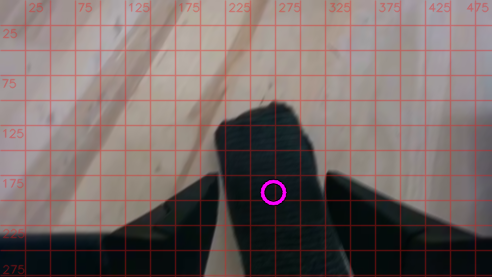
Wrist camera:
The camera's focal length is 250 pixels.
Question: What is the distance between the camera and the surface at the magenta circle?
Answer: Around 10.2 centimetres.

